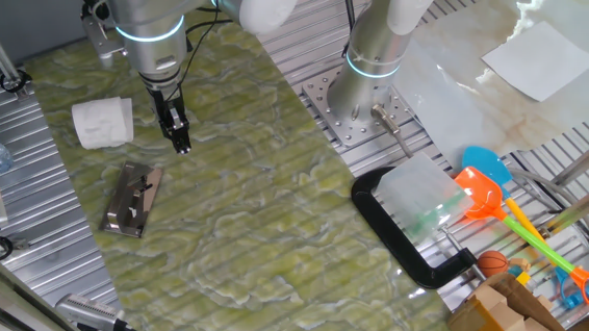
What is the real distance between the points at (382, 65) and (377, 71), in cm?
2.1
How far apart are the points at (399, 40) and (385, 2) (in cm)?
10.9
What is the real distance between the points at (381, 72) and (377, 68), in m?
0.02
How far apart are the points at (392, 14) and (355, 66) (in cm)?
18.3
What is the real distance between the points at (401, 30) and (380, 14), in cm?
5.8
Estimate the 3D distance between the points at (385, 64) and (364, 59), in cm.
4.6
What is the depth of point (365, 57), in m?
1.04
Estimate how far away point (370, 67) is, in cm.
105.7
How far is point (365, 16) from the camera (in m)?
0.98
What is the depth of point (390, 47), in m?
1.00
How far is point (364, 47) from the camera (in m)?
1.02
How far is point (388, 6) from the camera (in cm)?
90.2
